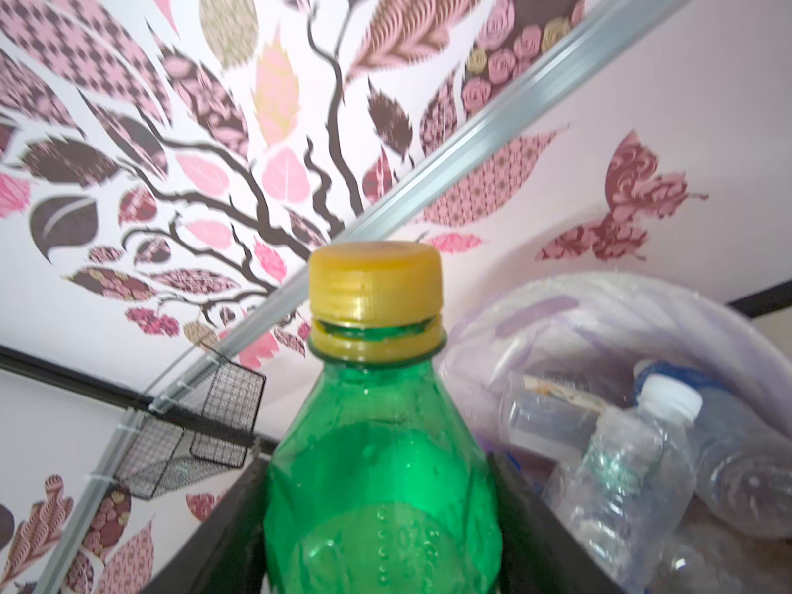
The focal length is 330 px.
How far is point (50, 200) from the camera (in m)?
0.40
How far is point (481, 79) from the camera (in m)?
0.30
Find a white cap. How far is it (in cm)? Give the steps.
Pixel: (668, 399)
Opposite edges: (663, 417), (678, 380)
Span in the image = sqrt((678 - 663)**2 + (417 - 380)**2) = 40 px
Actual span ~ 2.7 cm
Distance from the camera = focal length * actual span / span in the image = 330 * 2.7 / 40 = 22.3 cm
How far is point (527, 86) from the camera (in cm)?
27.8
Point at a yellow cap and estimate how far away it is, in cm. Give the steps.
Pixel: (374, 281)
Opposite edges: (311, 303), (442, 300)
Span in the image = sqrt((442 - 311)**2 + (303 - 300)**2) = 131 px
Actual span ~ 2.9 cm
Distance from the camera = focal length * actual span / span in the image = 330 * 2.9 / 131 = 7.3 cm
